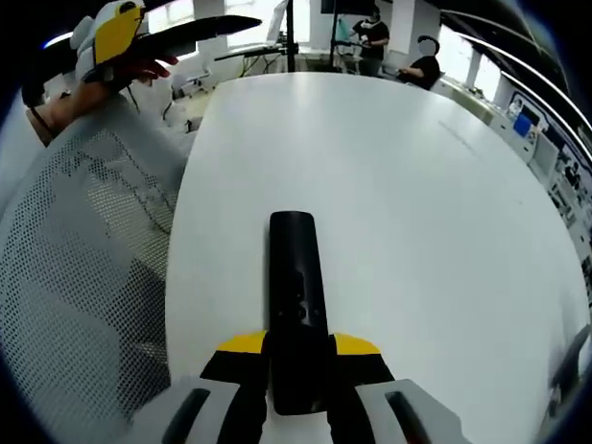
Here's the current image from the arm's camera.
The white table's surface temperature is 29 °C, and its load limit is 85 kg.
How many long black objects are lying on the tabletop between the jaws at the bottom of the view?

Just one

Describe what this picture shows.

A gripper with black and yellow fingers reaches over a white table towards a slim black object, with a mesh surface to the left and people in the room behind.

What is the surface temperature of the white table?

The white table's surface temperature is 29 °C.

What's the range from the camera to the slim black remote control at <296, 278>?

0.12 m

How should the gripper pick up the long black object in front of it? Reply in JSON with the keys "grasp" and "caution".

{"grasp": "close the jaws gently across its narrow sides", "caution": "avoid squeezing hard or pressing down on its top face"}

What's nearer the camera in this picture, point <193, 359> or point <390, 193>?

point <193, 359>

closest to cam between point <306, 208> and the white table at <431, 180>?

point <306, 208>

